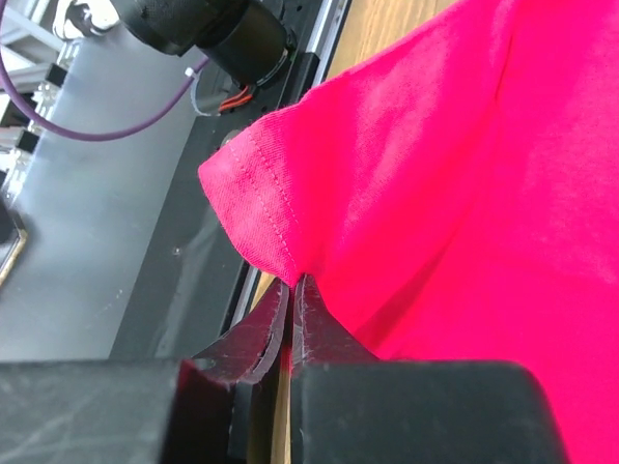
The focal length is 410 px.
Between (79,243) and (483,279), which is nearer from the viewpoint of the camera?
(483,279)

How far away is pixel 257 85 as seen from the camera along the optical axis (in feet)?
1.140

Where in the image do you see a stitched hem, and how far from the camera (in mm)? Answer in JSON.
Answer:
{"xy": [260, 228], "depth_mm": 136}

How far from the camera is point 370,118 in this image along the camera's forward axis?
16.8 centimetres

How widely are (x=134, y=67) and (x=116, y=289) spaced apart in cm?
28.9

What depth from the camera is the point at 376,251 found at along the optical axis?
0.177m

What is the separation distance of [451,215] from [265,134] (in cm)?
11.2

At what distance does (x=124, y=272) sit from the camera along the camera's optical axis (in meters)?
0.408

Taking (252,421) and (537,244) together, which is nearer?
(252,421)

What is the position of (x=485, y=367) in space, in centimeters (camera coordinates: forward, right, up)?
(3.4, 1.4, -1.1)

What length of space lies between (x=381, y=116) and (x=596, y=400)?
152mm

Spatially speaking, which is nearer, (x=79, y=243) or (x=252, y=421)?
(x=252, y=421)

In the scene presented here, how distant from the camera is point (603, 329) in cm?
17.9

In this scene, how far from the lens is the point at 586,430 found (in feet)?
0.569

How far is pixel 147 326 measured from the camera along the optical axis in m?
0.360

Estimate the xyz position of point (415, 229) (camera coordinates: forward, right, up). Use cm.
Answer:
(19.1, 4.9, 0.1)

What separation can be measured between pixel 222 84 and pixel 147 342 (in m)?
0.249

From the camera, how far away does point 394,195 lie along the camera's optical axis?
0.564 ft
